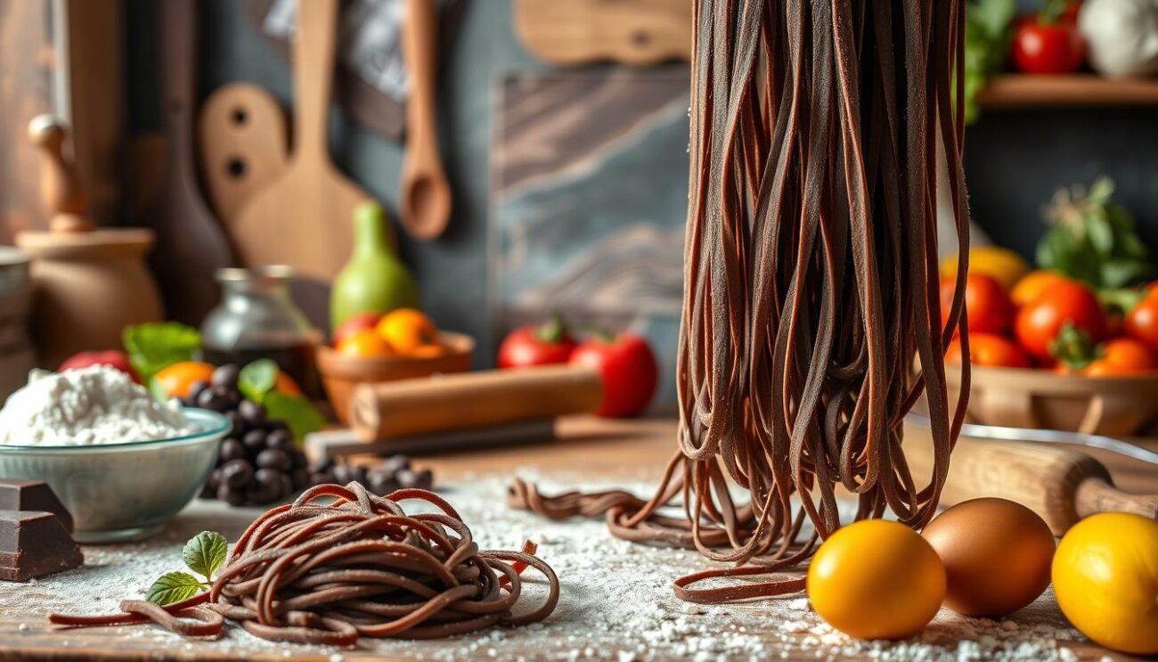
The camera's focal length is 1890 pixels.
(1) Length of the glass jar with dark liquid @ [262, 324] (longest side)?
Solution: At its longest, the glass jar with dark liquid @ [262, 324] measures roughly 0.11 metres.
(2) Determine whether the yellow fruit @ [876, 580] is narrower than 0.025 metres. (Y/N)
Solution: N
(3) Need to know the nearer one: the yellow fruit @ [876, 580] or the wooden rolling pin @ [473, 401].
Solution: Depth-wise, of the yellow fruit @ [876, 580] and the wooden rolling pin @ [473, 401], the nearer is the yellow fruit.
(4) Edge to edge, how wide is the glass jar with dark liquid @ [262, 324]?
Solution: The width across the glass jar with dark liquid @ [262, 324] works out to 0.08 metres.
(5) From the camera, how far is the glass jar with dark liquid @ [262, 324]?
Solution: The scene depth at the glass jar with dark liquid @ [262, 324] is 1.34 metres.
